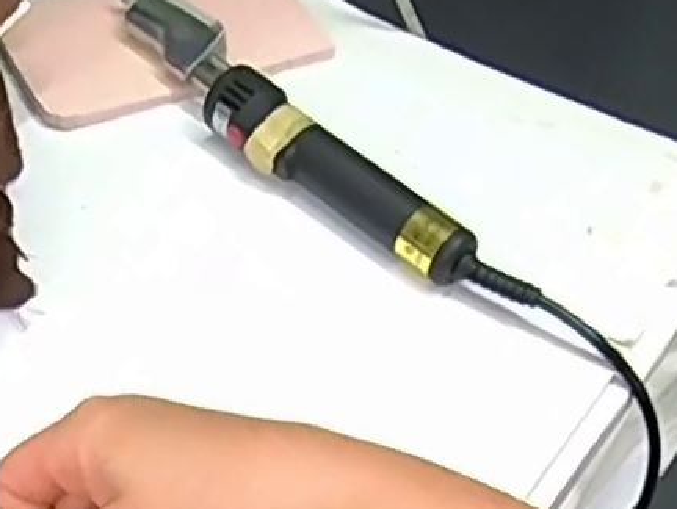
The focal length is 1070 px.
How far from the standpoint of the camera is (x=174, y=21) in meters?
0.588

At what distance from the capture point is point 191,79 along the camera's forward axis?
1.880 feet

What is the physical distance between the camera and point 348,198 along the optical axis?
1.717 feet

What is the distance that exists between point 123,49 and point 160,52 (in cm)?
2.5

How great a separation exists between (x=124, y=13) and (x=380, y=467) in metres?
0.372

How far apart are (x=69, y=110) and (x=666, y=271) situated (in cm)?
31.8

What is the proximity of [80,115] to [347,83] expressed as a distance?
0.156 meters

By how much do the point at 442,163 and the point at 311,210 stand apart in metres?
0.089

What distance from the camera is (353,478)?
32.2 centimetres

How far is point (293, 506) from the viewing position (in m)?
0.319

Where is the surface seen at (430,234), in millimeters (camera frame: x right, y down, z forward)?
(42, -9, 499)

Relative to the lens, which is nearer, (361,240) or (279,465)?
(279,465)

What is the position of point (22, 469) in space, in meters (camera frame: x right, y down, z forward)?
(-0.105, 0.072, 0.350)

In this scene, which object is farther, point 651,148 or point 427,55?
point 427,55

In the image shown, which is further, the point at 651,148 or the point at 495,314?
the point at 651,148

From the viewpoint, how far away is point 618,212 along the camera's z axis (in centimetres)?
55.5

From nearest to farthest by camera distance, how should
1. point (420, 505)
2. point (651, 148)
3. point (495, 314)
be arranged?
point (420, 505) < point (495, 314) < point (651, 148)

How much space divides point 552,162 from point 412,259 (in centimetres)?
11.9

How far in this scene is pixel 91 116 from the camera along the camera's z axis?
1.841 feet

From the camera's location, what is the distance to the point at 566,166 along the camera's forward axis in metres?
0.569

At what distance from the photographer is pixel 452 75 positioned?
2.080 ft

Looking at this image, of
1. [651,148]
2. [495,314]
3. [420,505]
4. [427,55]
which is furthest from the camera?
[427,55]

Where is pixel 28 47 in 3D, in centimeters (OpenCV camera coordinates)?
(-17.4, -11.6, 59.1)
